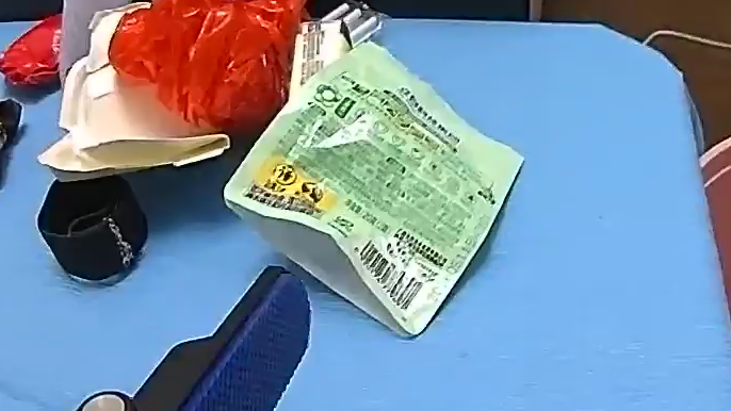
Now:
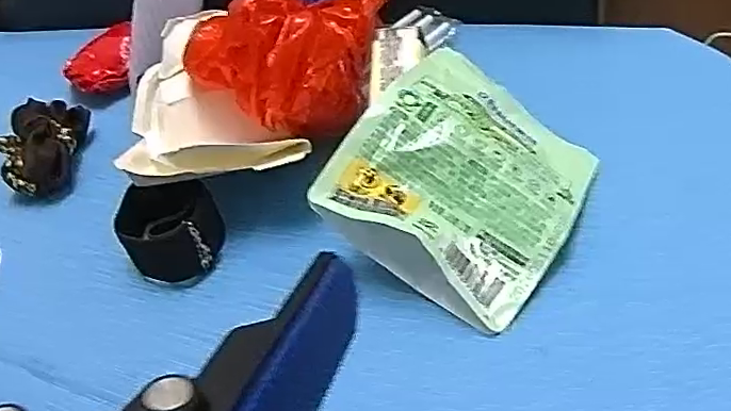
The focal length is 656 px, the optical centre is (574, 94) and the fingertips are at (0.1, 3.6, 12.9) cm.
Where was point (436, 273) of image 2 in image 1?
[352, 273]
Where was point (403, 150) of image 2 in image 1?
[320, 147]
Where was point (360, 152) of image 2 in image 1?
[277, 149]
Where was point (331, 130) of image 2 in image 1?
[252, 126]
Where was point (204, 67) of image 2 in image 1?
[128, 61]
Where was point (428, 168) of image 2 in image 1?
[346, 166]
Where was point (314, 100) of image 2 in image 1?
[236, 95]
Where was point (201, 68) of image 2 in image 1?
[126, 62]
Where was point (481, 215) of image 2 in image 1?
[398, 214]
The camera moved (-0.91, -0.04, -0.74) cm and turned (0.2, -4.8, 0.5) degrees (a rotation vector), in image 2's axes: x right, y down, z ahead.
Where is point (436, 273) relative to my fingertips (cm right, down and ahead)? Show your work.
In image 1: (352, 273)
Lens distortion: too large to triangulate
Estimated depth ~ 23.6 cm
Right of the camera ~ -5.2 cm
Down from the camera ~ 6.7 cm
Offset = (right, down, depth) - fingertips = (-5.2, 6.7, 23.6) - (0.1, 3.6, 12.9) = (-5.3, 3.1, 10.7) cm
Between the fingers? no
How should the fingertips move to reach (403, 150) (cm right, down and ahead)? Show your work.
In image 1: (320, 147)
Lens distortion: too large to triangulate
Estimated depth ~ 26.3 cm
Right of the camera ~ -7.1 cm
Down from the camera ~ 2.3 cm
Offset = (right, down, depth) - fingertips = (-7.1, 2.3, 26.3) - (0.1, 3.6, 12.9) = (-7.2, -1.3, 13.4) cm
Between the fingers? no
